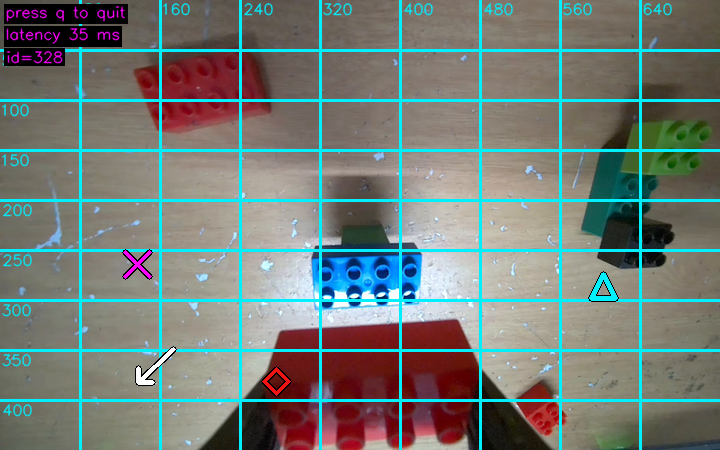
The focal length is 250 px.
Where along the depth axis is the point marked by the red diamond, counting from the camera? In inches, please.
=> Estimated at 2.7 inches.
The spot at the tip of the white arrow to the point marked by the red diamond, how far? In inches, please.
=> Around 9.6 inches, point to point.
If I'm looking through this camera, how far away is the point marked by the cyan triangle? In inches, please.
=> The depth is 8.9 inches.
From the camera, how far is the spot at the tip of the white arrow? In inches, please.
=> 8.8 inches from the camera.
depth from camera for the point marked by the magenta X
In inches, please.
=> Approximately 7.6 inches.
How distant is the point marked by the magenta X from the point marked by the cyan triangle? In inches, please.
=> Somewhere around 15.5 inches.
